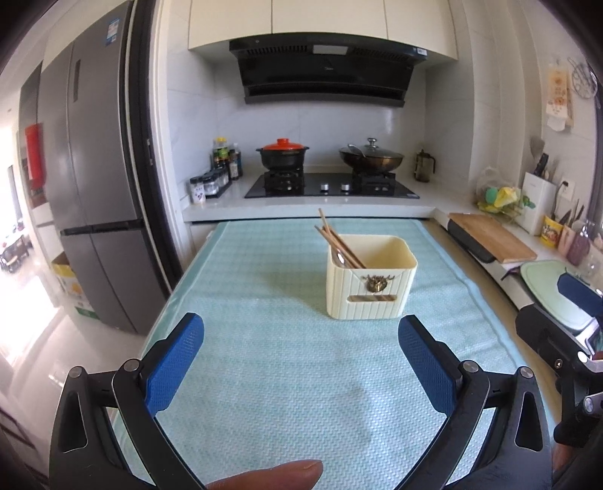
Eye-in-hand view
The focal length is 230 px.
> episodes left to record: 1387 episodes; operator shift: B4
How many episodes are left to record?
1387 episodes
> Camera-to-pixel (x=343, y=236) range?
Roughly 48.2 cm from the viewpoint.
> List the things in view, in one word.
fridge, hood, stove, pots, kettle, jars, bin, chopsticks, mat, boards, gripper
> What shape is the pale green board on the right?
Round or oval
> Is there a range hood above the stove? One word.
Yes
> Tell me how far into the scene the light-blue mat at (x=302, y=377) sits, measured from the camera.
It's 33.1 cm away.
